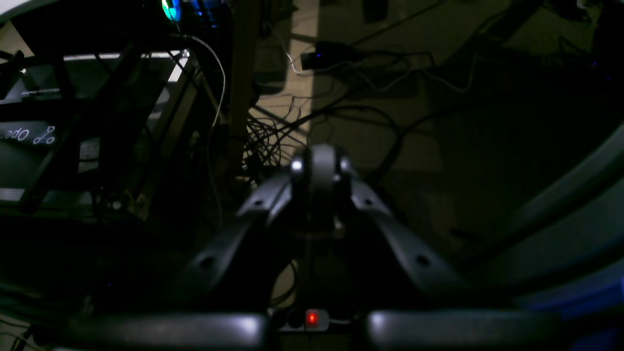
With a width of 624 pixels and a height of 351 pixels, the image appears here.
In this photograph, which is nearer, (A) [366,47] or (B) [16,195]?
(B) [16,195]

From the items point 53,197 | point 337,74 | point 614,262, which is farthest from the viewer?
point 337,74

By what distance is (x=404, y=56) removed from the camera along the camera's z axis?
1.231 metres

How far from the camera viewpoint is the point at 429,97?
3.606 feet

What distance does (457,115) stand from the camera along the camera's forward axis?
1.040 m

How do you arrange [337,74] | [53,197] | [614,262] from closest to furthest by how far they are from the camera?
[614,262] → [53,197] → [337,74]

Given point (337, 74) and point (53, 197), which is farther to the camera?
point (337, 74)

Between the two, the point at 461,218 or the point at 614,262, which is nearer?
the point at 614,262

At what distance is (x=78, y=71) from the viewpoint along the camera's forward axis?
2.622 ft

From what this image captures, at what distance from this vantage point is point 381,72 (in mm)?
1195

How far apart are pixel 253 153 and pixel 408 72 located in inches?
30.36

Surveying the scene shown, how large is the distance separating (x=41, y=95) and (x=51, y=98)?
43mm

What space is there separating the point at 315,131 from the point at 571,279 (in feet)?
3.152

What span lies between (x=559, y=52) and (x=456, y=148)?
0.762 m

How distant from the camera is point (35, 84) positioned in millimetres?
808

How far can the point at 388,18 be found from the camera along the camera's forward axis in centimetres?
138.8

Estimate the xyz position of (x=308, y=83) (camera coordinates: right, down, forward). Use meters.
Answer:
(-0.039, -0.428, 1.199)

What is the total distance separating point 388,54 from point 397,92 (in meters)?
0.251

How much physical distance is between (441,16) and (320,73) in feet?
2.403

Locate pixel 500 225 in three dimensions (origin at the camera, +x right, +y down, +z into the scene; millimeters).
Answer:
(136, 35, 195)

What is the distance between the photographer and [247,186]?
96.9 cm

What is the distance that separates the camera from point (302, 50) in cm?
131.6

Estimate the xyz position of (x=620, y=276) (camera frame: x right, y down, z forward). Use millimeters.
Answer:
(153, 49, 129)
